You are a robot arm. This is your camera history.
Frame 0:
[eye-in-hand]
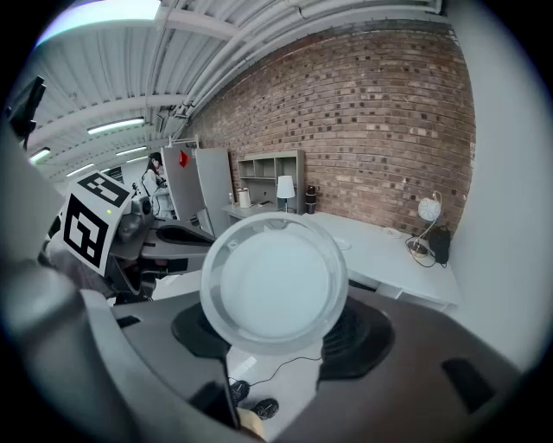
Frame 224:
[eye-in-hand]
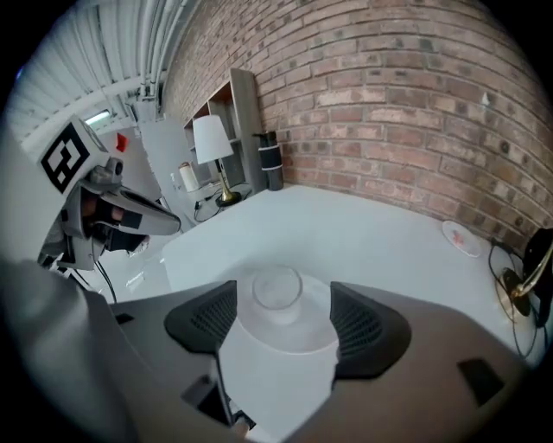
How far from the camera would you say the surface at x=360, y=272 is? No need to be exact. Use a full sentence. The camera sees the surface at x=360, y=272 at a depth of 21 cm.
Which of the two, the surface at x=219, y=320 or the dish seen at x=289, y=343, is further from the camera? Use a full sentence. Of the surface at x=219, y=320 and the dish seen at x=289, y=343, the one with the larger depth is the dish seen at x=289, y=343.
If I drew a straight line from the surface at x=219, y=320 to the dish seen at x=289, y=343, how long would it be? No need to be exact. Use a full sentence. As the crow flies, the surface at x=219, y=320 to the dish seen at x=289, y=343 is 13 cm.
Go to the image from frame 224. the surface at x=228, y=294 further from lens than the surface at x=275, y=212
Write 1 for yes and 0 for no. 0
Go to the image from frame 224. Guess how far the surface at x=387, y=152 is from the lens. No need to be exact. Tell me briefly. The surface at x=387, y=152 is at a depth of 31 cm.
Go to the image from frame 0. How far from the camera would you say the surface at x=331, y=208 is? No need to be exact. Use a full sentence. The estimated depth of the surface at x=331, y=208 from the camera is 117 cm.
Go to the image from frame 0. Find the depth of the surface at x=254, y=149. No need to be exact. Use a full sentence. The camera sees the surface at x=254, y=149 at a depth of 147 cm.
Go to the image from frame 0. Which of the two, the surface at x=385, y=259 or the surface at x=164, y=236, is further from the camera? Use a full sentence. As for the surface at x=385, y=259 and the surface at x=164, y=236, the farther away is the surface at x=385, y=259.
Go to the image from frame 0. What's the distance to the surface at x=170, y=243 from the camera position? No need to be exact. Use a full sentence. The surface at x=170, y=243 appears at a camera distance of 12 cm.
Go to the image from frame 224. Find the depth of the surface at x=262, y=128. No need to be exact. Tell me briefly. The surface at x=262, y=128 is at a depth of 57 cm.
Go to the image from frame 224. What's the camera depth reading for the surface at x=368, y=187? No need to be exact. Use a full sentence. The range from the camera to the surface at x=368, y=187 is 40 cm.
